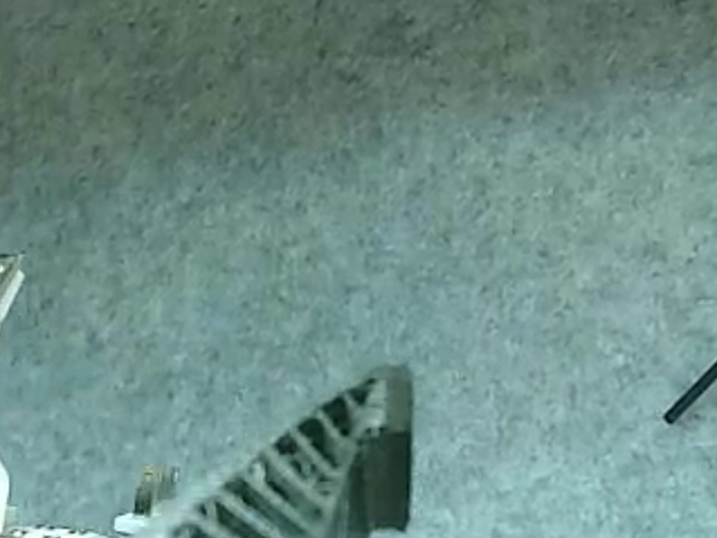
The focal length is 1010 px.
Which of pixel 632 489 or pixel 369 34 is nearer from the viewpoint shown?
pixel 632 489

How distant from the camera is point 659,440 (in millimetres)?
292

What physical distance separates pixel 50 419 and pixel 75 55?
165mm

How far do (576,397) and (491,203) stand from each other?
2.92 inches

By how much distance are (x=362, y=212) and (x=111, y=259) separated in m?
0.113

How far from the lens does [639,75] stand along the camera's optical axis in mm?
330

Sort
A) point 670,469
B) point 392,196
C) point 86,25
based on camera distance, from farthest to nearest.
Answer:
point 86,25 > point 392,196 > point 670,469

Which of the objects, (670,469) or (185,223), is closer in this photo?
(670,469)

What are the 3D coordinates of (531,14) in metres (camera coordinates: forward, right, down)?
(0.359, 0.062, -0.092)

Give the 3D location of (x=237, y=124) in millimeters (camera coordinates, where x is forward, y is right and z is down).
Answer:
(411, -48, -58)

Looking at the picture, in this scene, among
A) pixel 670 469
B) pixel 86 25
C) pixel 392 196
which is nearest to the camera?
pixel 670 469

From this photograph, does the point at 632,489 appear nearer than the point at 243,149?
Yes

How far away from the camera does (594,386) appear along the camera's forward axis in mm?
306

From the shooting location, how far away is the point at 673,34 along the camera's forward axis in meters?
0.328

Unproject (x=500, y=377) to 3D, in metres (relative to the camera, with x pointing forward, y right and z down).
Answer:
(0.322, 0.045, 0.035)

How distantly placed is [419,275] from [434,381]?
0.038 meters

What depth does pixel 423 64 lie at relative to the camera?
37.5cm

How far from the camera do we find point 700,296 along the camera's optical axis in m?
0.298

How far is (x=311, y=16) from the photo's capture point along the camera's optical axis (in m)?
0.410

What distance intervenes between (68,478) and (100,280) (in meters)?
0.077

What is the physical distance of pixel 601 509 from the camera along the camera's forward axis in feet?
0.966

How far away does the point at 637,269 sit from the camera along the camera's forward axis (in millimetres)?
311

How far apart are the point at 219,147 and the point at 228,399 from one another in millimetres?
103
